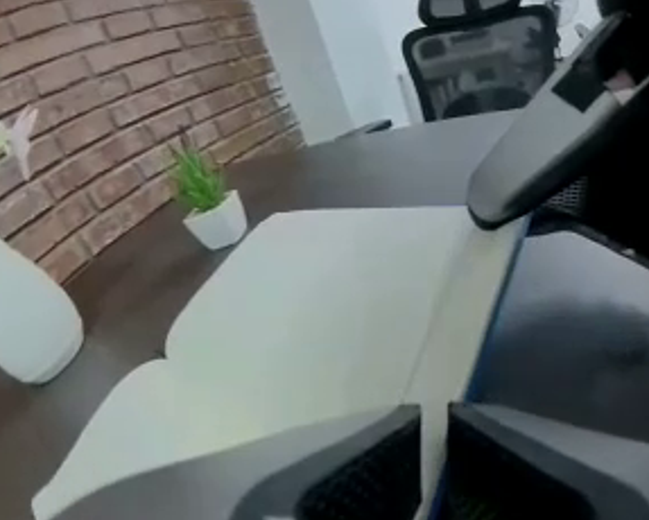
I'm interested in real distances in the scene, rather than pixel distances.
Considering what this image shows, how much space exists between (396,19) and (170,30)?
63.42 inches

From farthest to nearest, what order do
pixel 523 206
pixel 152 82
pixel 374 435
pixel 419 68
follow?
1. pixel 419 68
2. pixel 152 82
3. pixel 523 206
4. pixel 374 435

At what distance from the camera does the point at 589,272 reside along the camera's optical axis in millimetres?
163

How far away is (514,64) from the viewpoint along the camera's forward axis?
0.88m

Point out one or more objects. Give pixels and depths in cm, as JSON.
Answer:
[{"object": "small potted plant", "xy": [213, 209], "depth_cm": 38.8}, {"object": "office chair", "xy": [473, 39], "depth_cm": 93.1}]

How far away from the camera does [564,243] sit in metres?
0.19

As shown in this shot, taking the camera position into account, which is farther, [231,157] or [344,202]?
[231,157]

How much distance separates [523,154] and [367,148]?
44.9cm

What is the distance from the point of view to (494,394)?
137 millimetres

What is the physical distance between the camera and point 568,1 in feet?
9.35

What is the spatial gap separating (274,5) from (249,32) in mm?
108

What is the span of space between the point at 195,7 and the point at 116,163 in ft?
1.53

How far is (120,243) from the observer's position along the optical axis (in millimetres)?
637

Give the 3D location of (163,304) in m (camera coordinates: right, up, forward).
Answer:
(-0.164, -0.044, 0.352)

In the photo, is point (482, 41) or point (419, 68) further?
point (419, 68)

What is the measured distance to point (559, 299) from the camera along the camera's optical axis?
0.522 ft

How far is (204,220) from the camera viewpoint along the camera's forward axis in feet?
1.27

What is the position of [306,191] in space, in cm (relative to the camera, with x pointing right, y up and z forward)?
(-2.6, 9.3, 46.7)
